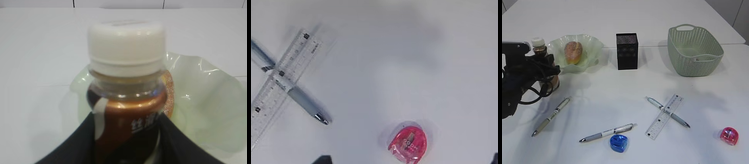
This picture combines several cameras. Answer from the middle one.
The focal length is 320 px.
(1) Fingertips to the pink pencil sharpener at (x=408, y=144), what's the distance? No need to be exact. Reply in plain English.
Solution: Distance from the fingertips to the pink pencil sharpener at (x=408, y=144): 230mm.
